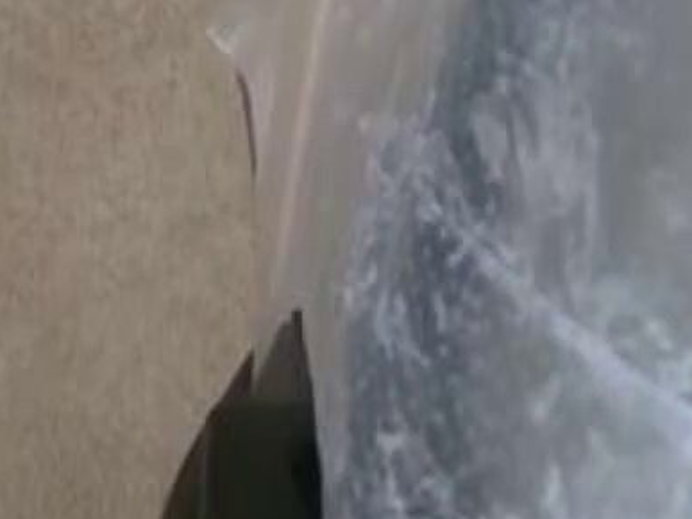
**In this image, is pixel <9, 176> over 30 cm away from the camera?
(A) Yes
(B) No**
A

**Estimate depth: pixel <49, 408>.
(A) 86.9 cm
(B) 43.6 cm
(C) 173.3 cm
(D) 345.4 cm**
B

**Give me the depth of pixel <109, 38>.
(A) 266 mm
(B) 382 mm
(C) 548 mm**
C

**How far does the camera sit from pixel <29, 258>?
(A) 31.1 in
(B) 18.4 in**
B

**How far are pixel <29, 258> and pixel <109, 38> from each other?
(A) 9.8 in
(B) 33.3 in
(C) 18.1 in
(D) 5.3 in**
D

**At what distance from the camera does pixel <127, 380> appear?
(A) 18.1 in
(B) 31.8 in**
A

